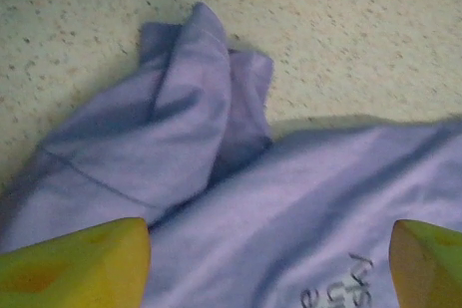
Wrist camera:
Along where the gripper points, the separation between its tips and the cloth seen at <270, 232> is 12.0 cm.
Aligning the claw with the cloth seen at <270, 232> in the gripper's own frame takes 0.1 cm to the right and 12.2 cm down.
